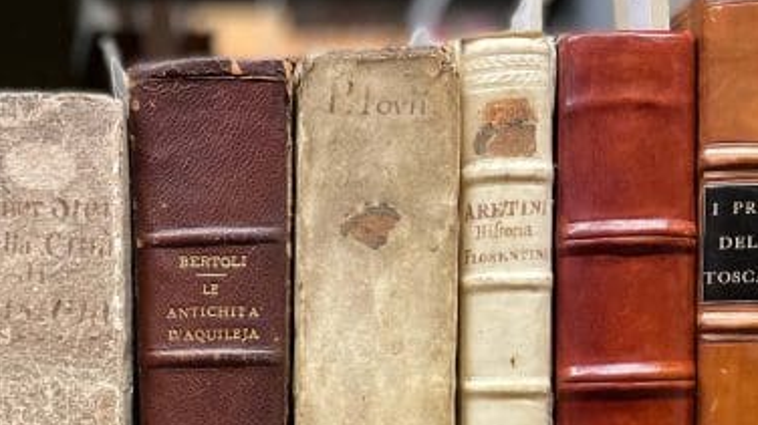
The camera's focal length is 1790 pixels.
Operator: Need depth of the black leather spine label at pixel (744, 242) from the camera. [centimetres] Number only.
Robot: 57.6
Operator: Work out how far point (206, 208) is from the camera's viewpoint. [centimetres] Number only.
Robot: 58.2
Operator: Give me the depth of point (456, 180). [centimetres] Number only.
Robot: 58.0
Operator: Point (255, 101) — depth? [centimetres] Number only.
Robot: 58.2
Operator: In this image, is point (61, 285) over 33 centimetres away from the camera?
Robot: Yes.
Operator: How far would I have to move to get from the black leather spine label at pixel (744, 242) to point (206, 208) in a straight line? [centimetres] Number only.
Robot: 17.4
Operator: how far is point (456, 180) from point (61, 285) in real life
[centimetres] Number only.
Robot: 13.3
